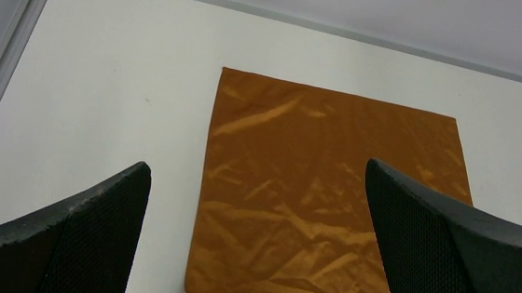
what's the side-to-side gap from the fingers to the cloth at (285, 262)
4.1 cm to the right
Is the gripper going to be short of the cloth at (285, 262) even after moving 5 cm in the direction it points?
yes
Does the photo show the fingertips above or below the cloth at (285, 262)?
above
